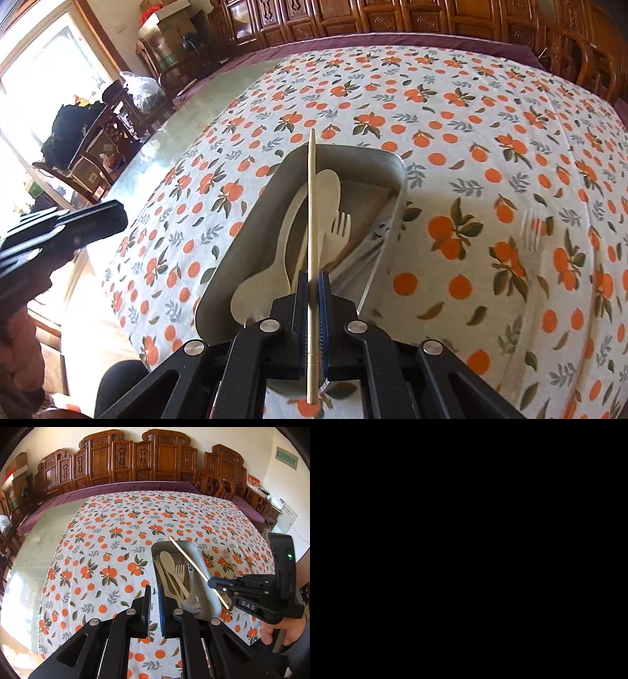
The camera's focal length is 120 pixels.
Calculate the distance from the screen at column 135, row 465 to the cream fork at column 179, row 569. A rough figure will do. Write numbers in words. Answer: one hundred twenty-two centimetres
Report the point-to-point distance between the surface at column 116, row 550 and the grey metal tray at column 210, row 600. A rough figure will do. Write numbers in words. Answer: twenty-nine centimetres
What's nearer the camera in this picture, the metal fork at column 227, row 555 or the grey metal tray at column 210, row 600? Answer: the grey metal tray
